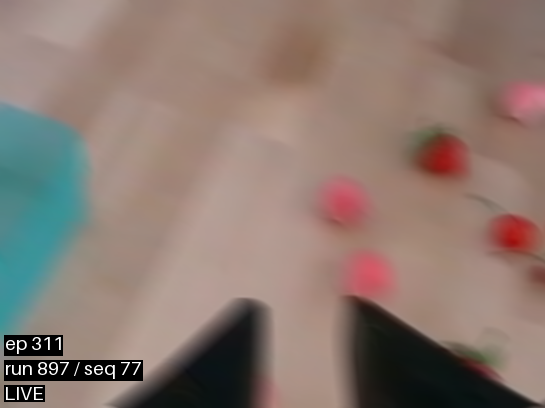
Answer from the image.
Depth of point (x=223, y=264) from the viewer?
358 mm.
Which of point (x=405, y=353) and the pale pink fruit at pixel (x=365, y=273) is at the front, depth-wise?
Point (x=405, y=353).
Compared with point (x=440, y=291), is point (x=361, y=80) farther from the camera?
Yes.
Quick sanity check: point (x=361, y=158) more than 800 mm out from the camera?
No.
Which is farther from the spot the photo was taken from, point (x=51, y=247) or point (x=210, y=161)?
Point (x=210, y=161).
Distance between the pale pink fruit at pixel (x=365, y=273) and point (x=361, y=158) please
112 mm.
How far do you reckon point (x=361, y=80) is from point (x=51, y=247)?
292 mm.
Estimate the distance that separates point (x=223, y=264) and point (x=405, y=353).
284 mm.
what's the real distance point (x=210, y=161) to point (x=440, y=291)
192 mm.
